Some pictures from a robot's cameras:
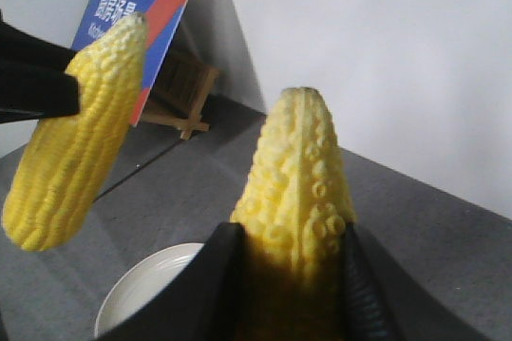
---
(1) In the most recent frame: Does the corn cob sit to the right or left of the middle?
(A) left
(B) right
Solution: (A) left
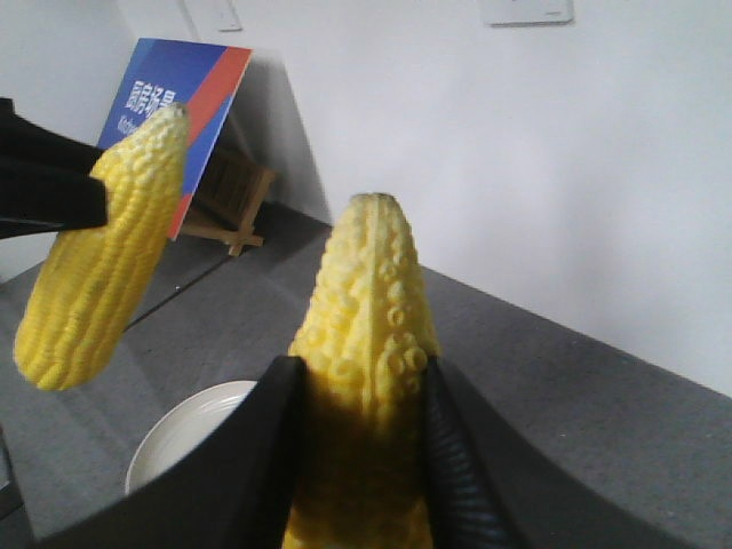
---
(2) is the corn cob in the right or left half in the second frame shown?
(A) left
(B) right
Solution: (A) left
